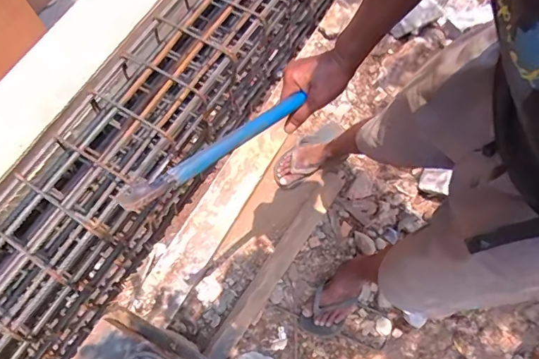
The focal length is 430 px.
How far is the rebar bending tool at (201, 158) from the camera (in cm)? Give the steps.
Edges: (121, 206), (305, 93)
Actual size across the view ~ 28.6 cm
Apparent size = sqrt((305 - 121)**2 + (206 - 93)**2) = 216 px
Depth = focal length * actual size / apparent size = 430 * 28.6 / 216 = 56.9 cm
